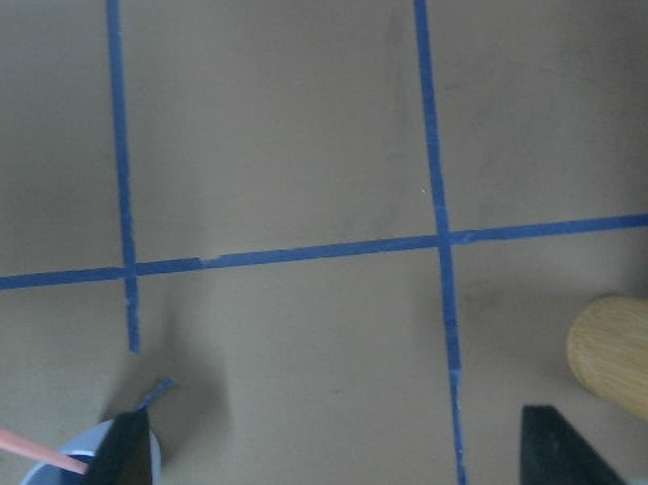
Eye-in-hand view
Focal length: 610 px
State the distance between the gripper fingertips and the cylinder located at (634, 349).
0.310 metres.

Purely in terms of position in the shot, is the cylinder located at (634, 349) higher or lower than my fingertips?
Higher.

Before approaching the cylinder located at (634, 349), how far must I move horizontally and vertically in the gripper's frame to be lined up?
0.210 metres right, then 0.057 metres down.

